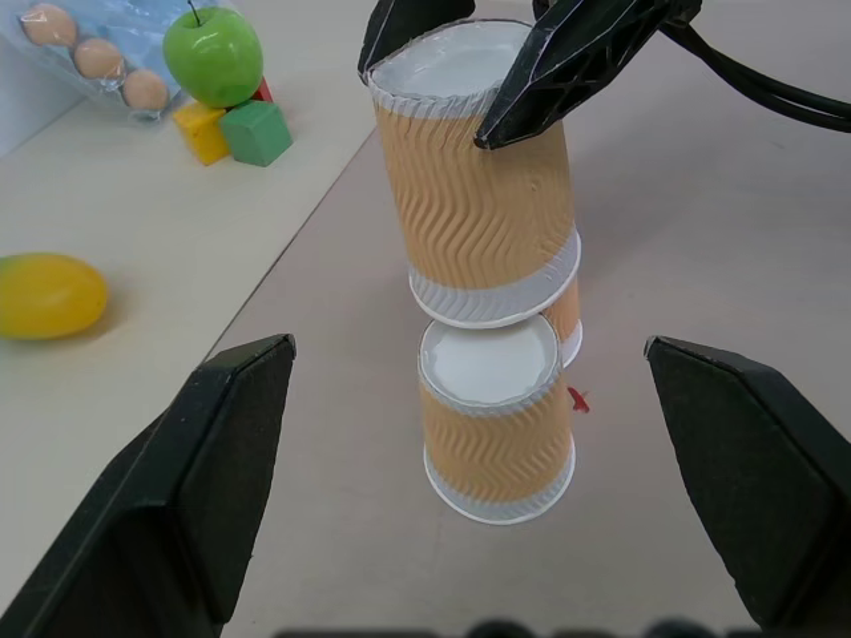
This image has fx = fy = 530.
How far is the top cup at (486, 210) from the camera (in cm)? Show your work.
Physical size ≈ 10.1 cm
Opposite edges: (448, 25), (510, 323)
Size in the image = sqrt((510 - 448)^2 + (323 - 25)^2) = 304 px
Depth = focal length * physical size / size in the image = 530 * 10.1 / 304 = 17.6 cm
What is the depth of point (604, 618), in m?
0.203
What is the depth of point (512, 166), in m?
0.158
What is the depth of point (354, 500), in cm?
25.2
